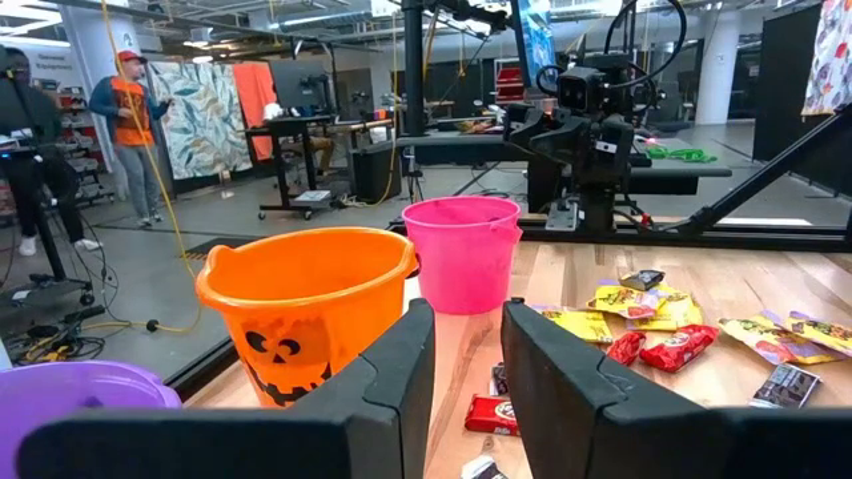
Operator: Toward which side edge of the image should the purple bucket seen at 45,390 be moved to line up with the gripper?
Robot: right
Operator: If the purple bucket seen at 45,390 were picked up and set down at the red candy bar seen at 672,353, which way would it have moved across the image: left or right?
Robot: right
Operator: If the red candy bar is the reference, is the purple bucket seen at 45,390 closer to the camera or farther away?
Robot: closer
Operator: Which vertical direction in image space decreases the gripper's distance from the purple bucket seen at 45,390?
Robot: down
